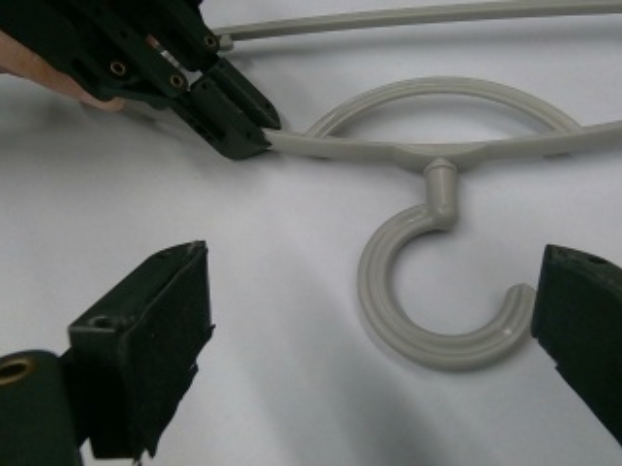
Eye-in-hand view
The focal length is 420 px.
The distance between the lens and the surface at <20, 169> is 233 millimetres.
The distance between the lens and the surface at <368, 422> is 138 millimetres.
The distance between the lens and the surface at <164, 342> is 74 millimetres.
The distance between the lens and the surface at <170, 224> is 197 millimetres.
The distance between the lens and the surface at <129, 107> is 248 millimetres.
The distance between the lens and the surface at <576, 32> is 227 millimetres.
